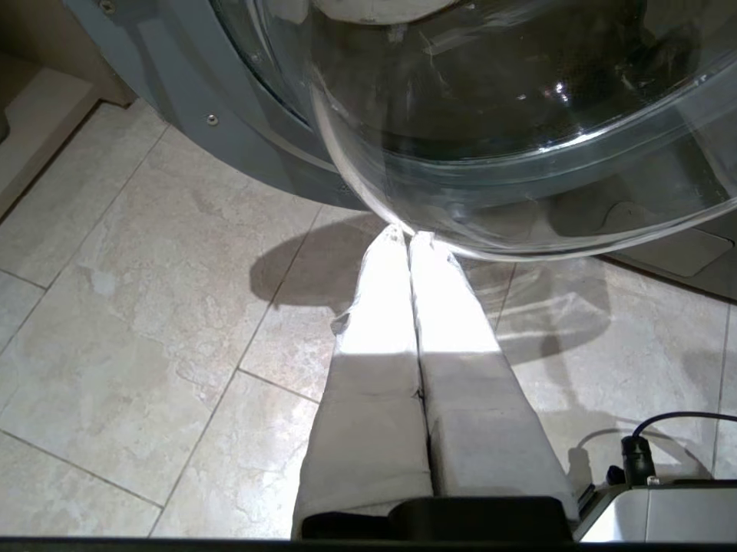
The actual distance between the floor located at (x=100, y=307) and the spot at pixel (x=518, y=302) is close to 70.7 centimeters.
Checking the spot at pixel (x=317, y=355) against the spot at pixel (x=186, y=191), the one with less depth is the spot at pixel (x=317, y=355).
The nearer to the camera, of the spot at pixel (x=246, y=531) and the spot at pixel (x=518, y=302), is the spot at pixel (x=246, y=531).
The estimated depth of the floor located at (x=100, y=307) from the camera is 83.8 centimeters.
